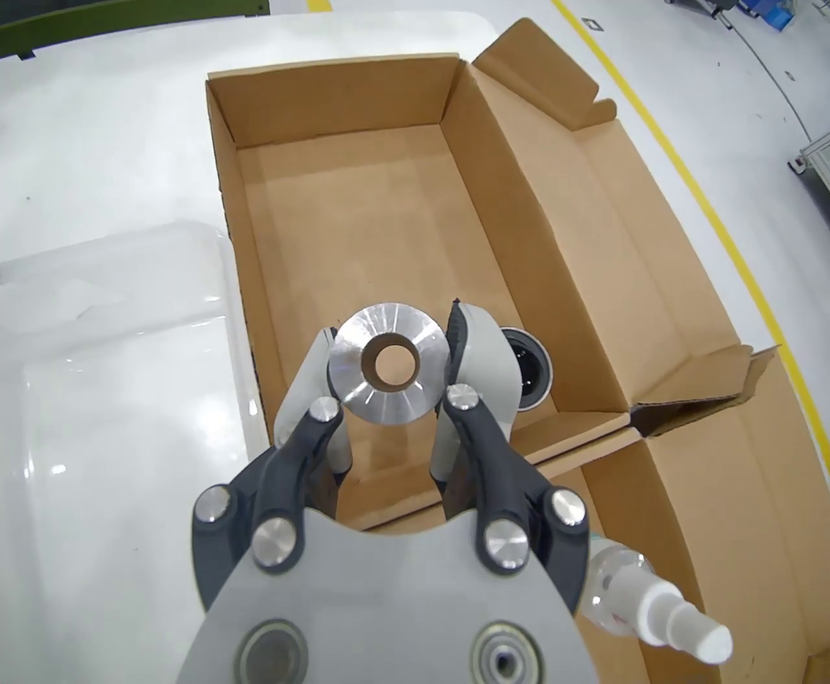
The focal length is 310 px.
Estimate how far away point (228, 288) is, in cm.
15.0
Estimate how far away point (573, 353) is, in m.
0.226
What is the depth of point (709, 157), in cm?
149.7
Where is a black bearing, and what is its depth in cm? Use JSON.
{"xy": [536, 374], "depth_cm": 18.8}
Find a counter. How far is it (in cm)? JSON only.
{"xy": [97, 128], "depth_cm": 27.2}
